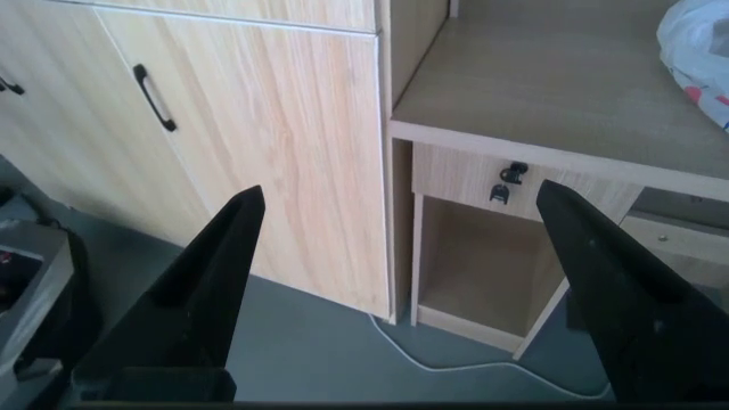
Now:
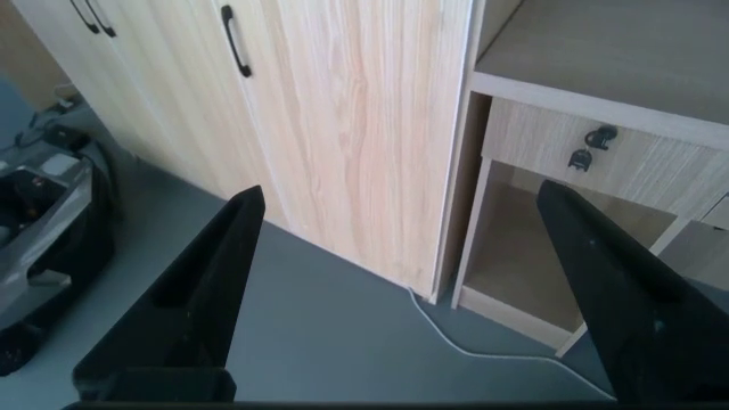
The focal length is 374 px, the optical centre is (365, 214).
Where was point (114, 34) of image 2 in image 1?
[22, 91]
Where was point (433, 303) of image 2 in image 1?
[393, 324]
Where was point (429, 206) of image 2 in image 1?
[372, 240]
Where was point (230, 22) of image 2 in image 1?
[145, 80]
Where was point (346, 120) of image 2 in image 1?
[279, 167]
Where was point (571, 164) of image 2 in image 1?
[492, 197]
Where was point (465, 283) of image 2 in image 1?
[420, 302]
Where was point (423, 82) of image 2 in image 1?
[345, 131]
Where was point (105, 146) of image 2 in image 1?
[33, 198]
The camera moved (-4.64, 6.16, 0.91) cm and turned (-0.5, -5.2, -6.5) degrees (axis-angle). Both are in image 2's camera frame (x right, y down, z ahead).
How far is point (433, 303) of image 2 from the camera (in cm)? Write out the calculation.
Match in image 1: (393, 324)
Lens distortion: small
Without the rotation = (393, 324) rotated by (0.5, 5.2, 6.5) degrees = (415, 326)
Disparity in y = 326 - 303 = 23 px
Pixels from centre = 326 - 214 = 112 px
Depth = (focal length * move down - pixels from centre * move ahead) / disparity = (374 * 6.16 - 112 * 0.91) / 23 = (2303.84 - 101.92) / 23 = 2201.92 / 23 = 95.7 cm
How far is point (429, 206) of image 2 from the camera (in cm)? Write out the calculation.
Match in image 1: (372, 240)
Lens distortion: small
Without the rotation = (372, 240) rotated by (0.5, 5.2, 6.5) degrees = (403, 239)
Disparity in y = 239 - 206 = 33 px
Pixels from centre = 239 - 214 = 25 px
Depth = (focal length * move down - pixels from centre * move ahead) / disparity = (374 * 6.16 - 25 * 0.91) / 33 = (2303.84 - 22.75) / 33 = 2281.09 / 33 = 69.1 cm
